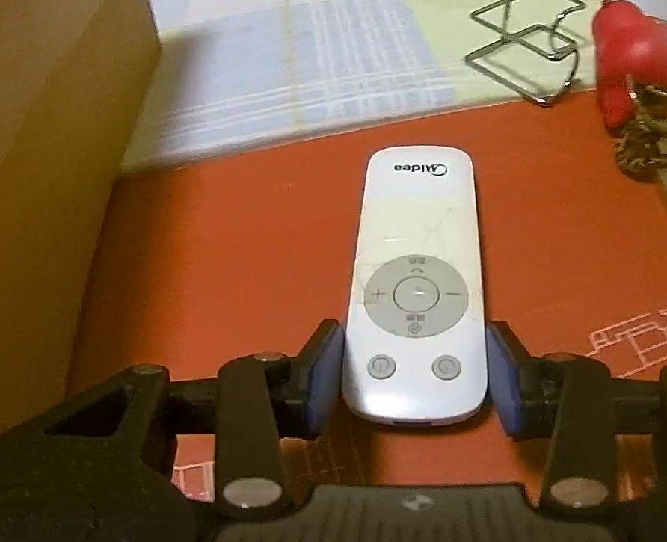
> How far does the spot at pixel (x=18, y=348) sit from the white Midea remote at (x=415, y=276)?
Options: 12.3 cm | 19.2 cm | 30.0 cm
12.3 cm
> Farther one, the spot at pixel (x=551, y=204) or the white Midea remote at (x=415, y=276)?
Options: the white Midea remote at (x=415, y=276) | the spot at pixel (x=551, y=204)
the spot at pixel (x=551, y=204)
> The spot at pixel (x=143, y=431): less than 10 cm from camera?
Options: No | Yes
Yes
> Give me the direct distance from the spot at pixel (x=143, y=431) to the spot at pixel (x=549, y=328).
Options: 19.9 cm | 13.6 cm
13.6 cm
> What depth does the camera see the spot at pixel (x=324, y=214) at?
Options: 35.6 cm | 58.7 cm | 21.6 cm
21.6 cm
